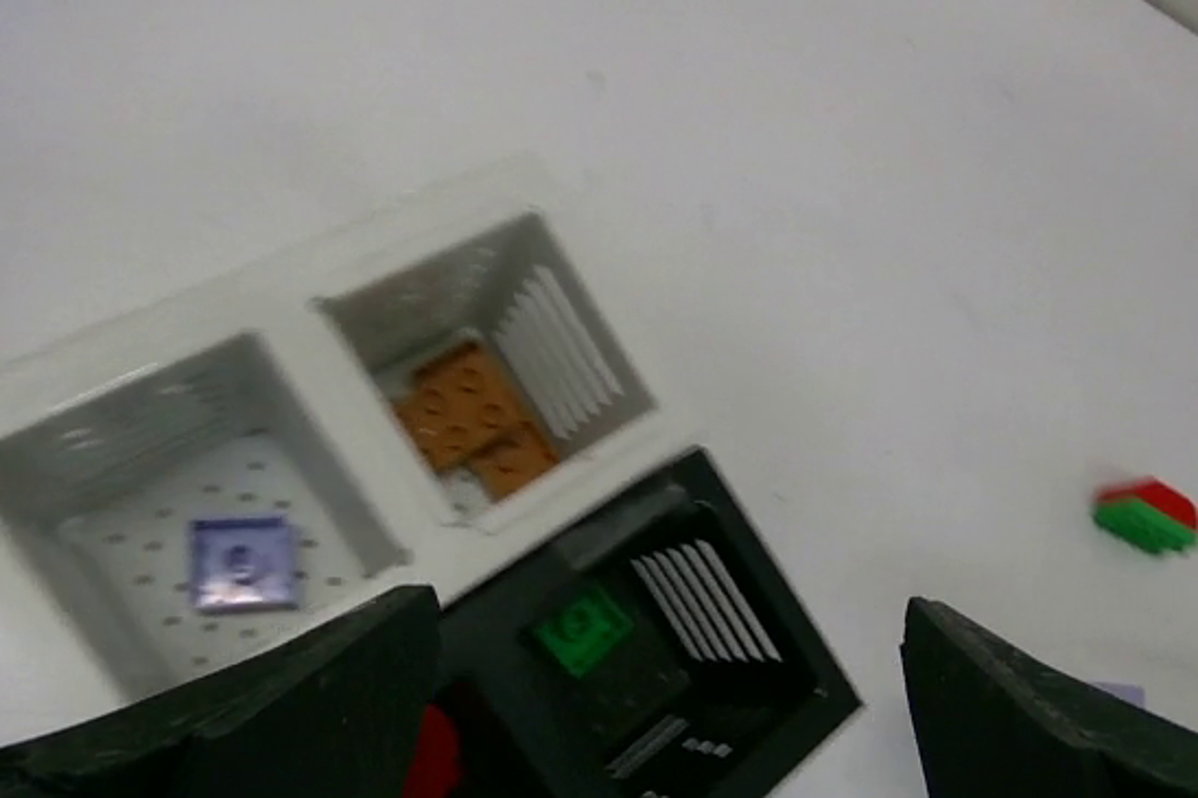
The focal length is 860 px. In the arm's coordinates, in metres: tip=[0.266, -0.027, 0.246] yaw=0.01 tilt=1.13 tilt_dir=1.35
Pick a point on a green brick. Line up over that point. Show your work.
Green brick: pixel (580, 635)
Spot straight below the gripper: (510, 638)
Gap right in the image ≈ 0.048 m
Gap up in the image ≈ 0.008 m
Image right, in the arm's axes = (cos(yaw), sin(yaw)) = (cos(0.01), sin(0.01)) = (1.000, 0.010)
Image up, in the arm's axes = (-sin(yaw), cos(yaw)) = (-0.010, 1.000)
Move = gap right * image right + gap up * image up = 0.048 * (1.000, 0.010) + 0.008 * (-0.010, 1.000) = (0.048, 0.008) m
Goal = tip + move = (0.266, -0.027) + (0.048, 0.008) = (0.314, -0.019) m
Distance to move = sqrt(0.048^2 + 0.008^2) = 0.049 m
Lined up before moving (within 0.02 m)? 0.049 >= 0.02, so no
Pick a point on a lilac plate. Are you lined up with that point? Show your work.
Lilac plate: pixel (235, 558)
Spot straight below the gripper: (510, 638)
Gap right in the image ≈ -0.077 m
Gap up in the image ≈ 0.030 m
Image right, in the arm's axes = (cos(yaw), sin(yaw)) = (cos(0.01), sin(0.01)) = (1.000, 0.010)
Image up, in the arm's axes = (-sin(yaw), cos(yaw)) = (-0.010, 1.000)
Move = gap right * image right + gap up * image up = -0.077 * (1.000, 0.010) + 0.030 * (-0.010, 1.000) = (-0.077, 0.029) m
Goal = tip + move = (0.266, -0.027) + (-0.077, 0.029) = (0.189, 0.002) m
Distance to move = sqrt((-0.077)^2 + 0.029^2) = 0.082 m
Lined up (within 0.02 m)? 0.082 >= 0.02, so no
